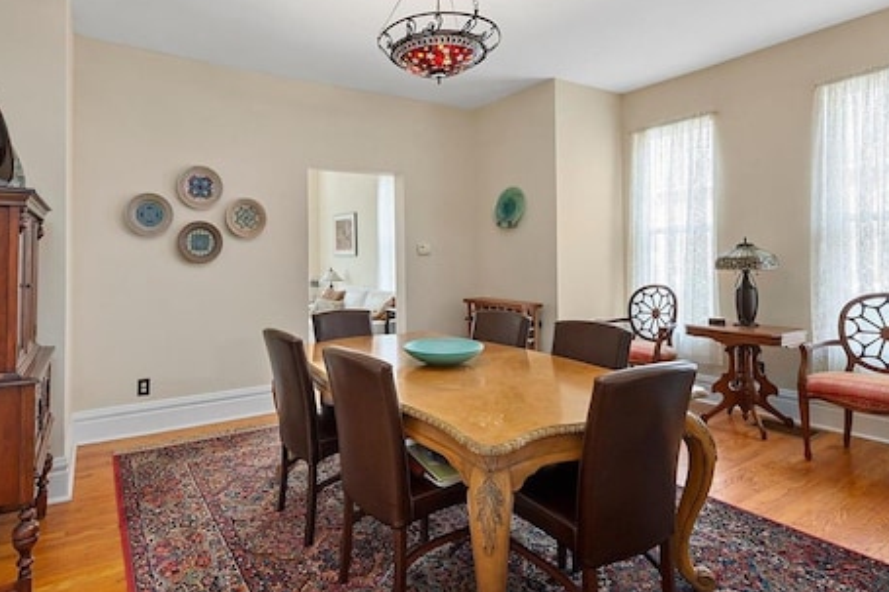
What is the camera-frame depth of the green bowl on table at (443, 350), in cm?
236.1
